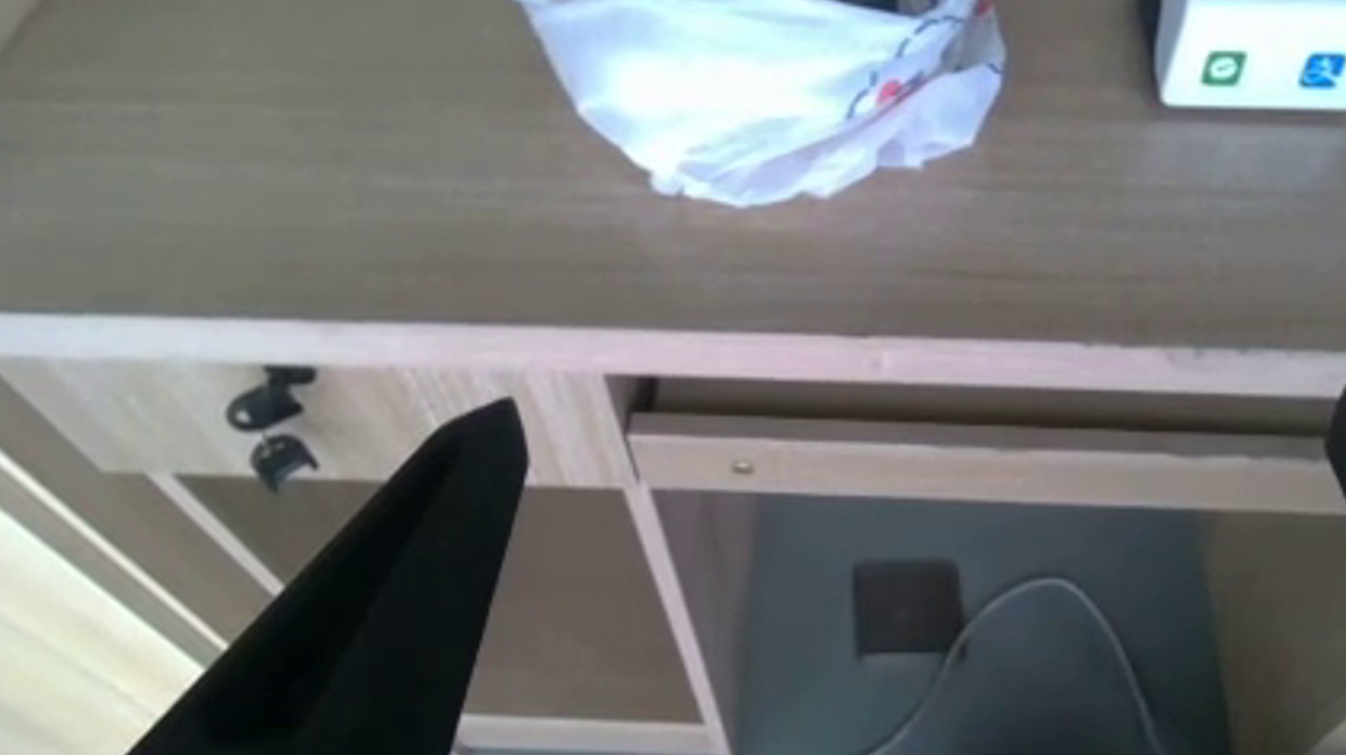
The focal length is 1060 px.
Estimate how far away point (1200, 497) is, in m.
0.545
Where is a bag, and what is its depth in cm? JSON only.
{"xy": [765, 87], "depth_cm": 41.9}
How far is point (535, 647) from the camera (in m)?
0.980
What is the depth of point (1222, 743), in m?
1.035
